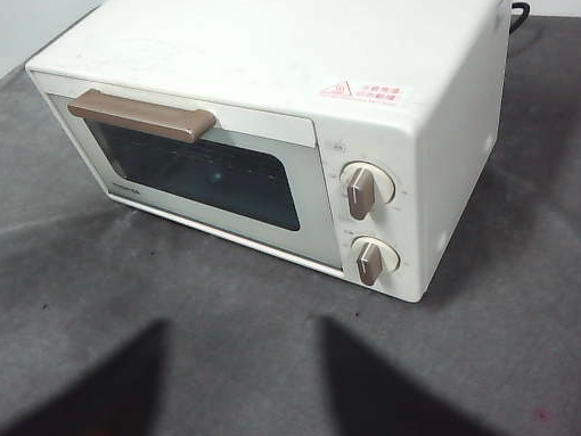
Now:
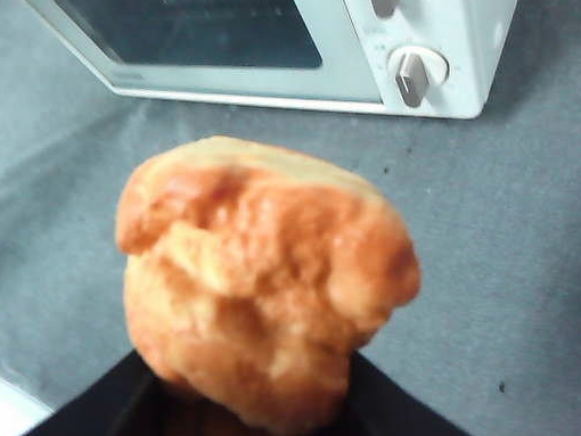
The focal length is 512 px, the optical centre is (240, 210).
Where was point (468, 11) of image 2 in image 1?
[420, 227]
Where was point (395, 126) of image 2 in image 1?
[349, 290]
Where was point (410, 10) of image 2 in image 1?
[377, 215]
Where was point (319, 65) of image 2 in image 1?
[296, 229]
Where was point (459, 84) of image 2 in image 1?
[406, 275]
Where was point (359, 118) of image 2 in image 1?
[320, 275]
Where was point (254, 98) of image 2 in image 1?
[234, 236]
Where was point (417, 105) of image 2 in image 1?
[371, 284]
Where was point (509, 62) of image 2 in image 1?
[448, 260]
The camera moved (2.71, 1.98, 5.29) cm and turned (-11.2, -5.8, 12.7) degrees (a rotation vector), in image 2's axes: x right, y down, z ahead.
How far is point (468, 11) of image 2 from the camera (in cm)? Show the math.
Match in image 1: (420, 227)
Lens distortion: small
Corrected for the turn = (420, 227) rotated by (11.2, 5.8, -12.7) degrees = (473, 77)
Parallax in y = 77 - 11 = 66 px
Pixels from centre = 77 - 210 = -133 px
Depth = (focal length * move down - pixels from centre * move ahead) / parallax = (512 * 1.98 - (-133) * 5.29) / 66 = (1013.76 - (-703.57)) / 66 = 1717.33 / 66 = 26.0 cm
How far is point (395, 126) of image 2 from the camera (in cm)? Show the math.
Match in image 1: (349, 290)
Lens distortion: small
Corrected for the turn = (349, 290) rotated by (11.2, 5.8, -12.7) degrees = (408, 159)
Parallax in y = 159 - 126 = 33 px
Pixels from centre = 159 - 210 = -51 px
Depth = (focal length * move down - pixels from centre * move ahead) / parallax = (512 * 1.98 - (-51) * 5.29) / 33 = (1013.76 - (-269.79)) / 33 = 1283.55 / 33 = 38.9 cm
